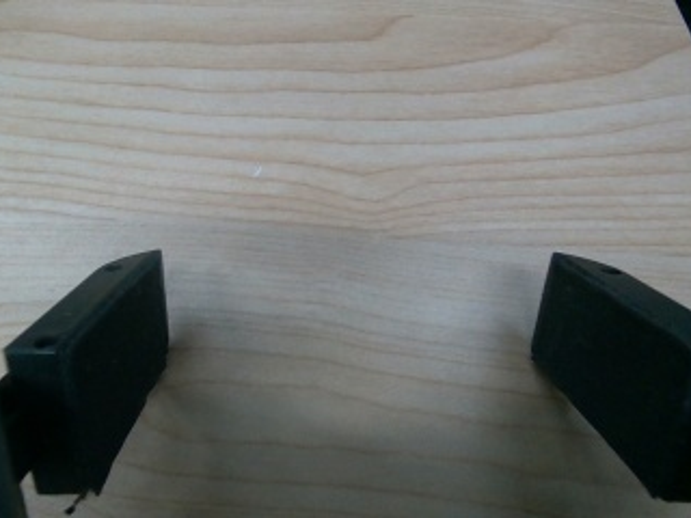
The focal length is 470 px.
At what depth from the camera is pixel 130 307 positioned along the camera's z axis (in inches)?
2.84

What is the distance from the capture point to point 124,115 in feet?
0.429

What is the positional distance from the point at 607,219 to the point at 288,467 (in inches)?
3.88

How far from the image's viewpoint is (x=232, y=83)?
0.139 m

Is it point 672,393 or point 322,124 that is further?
point 322,124

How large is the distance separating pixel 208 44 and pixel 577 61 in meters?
0.116

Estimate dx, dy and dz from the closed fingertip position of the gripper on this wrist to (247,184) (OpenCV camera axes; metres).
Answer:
(-0.025, -0.026, 0.009)

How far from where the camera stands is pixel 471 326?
0.356ft

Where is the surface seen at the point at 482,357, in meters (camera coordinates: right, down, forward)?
(0.030, 0.021, 0.105)

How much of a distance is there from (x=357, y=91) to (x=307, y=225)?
49mm

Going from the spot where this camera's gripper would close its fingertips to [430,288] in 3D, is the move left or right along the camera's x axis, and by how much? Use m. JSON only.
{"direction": "right", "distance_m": 0.021}

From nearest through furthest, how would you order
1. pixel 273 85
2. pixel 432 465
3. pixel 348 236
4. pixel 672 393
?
pixel 672 393 → pixel 432 465 → pixel 348 236 → pixel 273 85

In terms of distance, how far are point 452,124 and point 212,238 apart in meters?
0.075

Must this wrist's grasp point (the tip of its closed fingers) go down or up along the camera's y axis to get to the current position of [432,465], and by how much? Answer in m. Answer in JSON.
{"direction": "down", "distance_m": 0.034}

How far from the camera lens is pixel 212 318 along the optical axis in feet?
0.342

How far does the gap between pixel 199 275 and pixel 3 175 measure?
64 millimetres

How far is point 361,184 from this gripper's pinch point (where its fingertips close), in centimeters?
2.9

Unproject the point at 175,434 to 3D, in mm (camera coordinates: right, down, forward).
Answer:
(-35, 36, 93)

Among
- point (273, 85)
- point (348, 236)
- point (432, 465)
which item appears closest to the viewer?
point (432, 465)

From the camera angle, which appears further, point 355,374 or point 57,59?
point 57,59

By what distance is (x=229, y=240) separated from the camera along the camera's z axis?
114 millimetres

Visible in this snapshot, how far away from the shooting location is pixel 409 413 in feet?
0.323

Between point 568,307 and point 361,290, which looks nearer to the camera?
point 568,307

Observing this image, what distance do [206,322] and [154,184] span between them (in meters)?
0.043

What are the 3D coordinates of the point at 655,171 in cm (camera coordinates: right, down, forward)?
(8.3, -2.4, 13.3)

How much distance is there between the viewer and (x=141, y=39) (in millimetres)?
146

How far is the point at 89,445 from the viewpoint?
0.061 m
